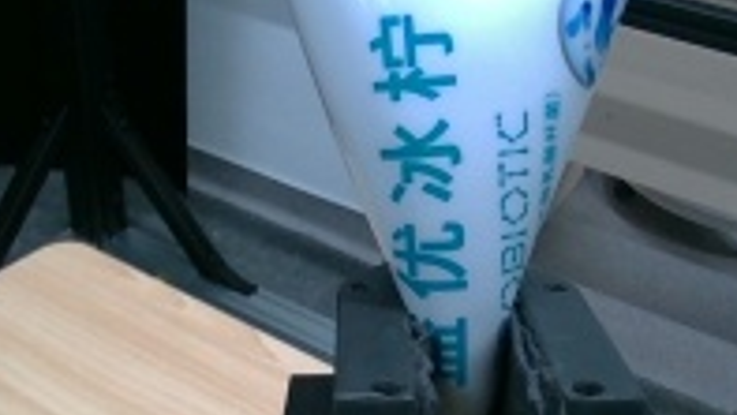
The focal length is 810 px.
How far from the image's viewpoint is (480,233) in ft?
0.27

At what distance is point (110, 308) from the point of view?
1.817 ft

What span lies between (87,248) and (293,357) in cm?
19.4

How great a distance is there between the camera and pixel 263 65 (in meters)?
1.59

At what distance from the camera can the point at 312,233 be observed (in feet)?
5.46

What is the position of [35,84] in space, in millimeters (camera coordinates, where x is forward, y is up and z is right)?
(1634, 240, -656)

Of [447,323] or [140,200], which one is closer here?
[447,323]

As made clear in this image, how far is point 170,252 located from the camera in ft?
5.20

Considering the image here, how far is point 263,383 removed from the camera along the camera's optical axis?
1.658ft

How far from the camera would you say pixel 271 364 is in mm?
522

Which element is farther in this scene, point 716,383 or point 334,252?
point 334,252

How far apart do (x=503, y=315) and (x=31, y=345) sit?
0.49 metres

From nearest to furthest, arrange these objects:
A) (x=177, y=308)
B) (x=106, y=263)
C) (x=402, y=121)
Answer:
1. (x=402, y=121)
2. (x=177, y=308)
3. (x=106, y=263)

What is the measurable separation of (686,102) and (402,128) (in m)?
1.29

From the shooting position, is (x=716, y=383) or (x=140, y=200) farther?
(x=140, y=200)

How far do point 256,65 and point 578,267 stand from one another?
767mm

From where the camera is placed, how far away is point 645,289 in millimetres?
1632

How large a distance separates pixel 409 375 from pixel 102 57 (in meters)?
1.43

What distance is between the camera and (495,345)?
0.09 metres

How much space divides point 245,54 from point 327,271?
446mm

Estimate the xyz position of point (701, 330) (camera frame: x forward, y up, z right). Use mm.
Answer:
(1536, -239, 641)

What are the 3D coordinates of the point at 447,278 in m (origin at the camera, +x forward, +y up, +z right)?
(0.086, -0.008, 0.008)

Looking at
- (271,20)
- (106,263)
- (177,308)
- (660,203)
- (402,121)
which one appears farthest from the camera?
(660,203)
